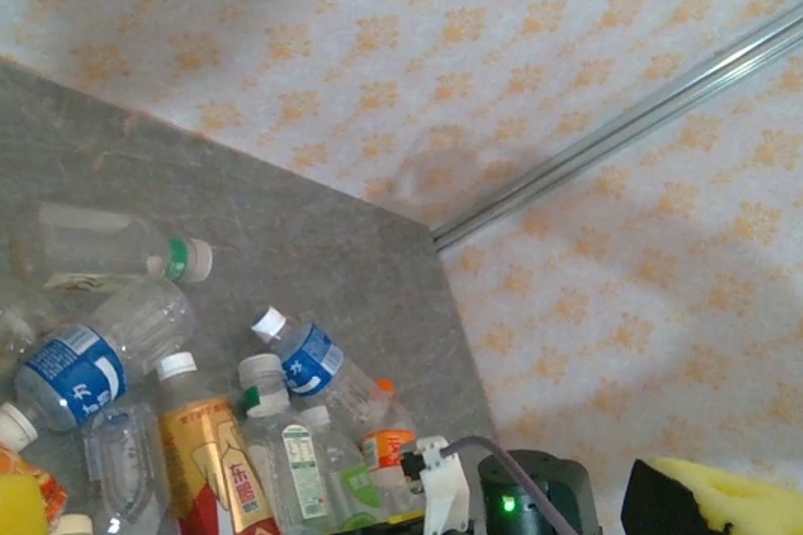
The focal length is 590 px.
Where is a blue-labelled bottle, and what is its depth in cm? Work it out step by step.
Pixel: (82, 369)
Opposite edges: (62, 329), (112, 401)
Span in the image = √((112 - 62)² + (401 - 329)²) = 88 px
True span ≈ 6.1 cm
Distance = focal length × true span / span in the image = 590 × 6.1 / 88 = 40.9 cm
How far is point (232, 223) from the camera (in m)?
0.667
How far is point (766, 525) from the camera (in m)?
0.067
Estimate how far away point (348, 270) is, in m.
0.784
